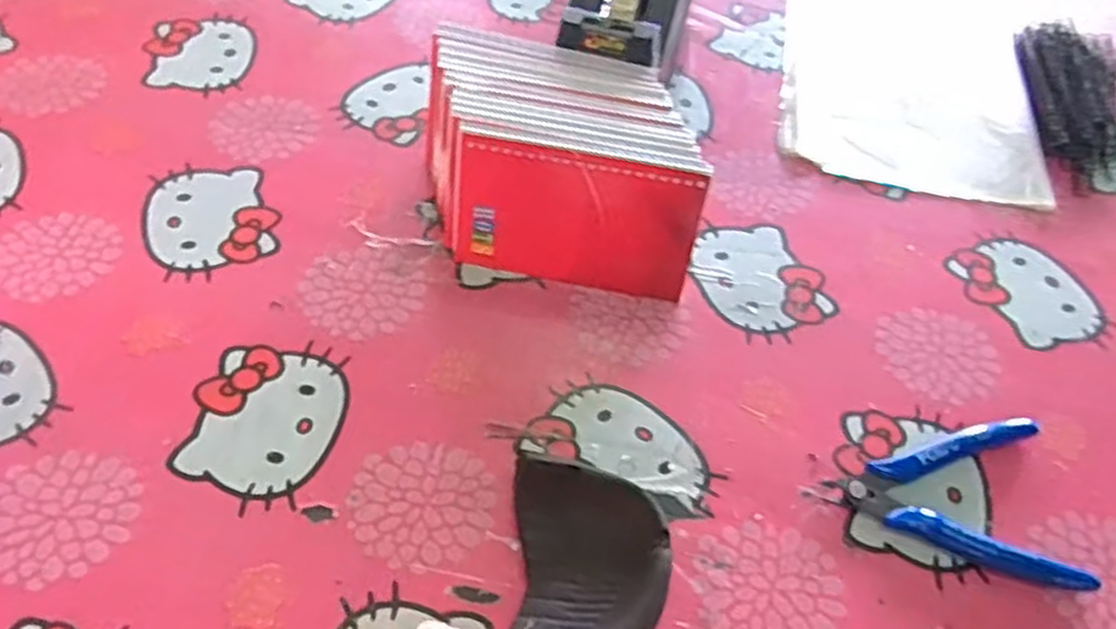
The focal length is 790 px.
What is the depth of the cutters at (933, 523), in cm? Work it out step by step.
Edges: (824, 483), (1101, 586)
Physical size: about 14.1 cm
Size in pixels = sqrt((1101 - 824)^2 + (586 - 483)^2) = 296 px
Depth = focal length * physical size / size in pixels = 790 * 14.1 / 296 = 37.6 cm
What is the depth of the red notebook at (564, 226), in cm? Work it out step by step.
Edges: (453, 192), (695, 240)
Physical size: about 13.4 cm
Size in pixels = sqrt((695 - 453)^2 + (240 - 192)^2) = 247 px
Depth = focal length * physical size / size in pixels = 790 * 13.4 / 247 = 42.9 cm
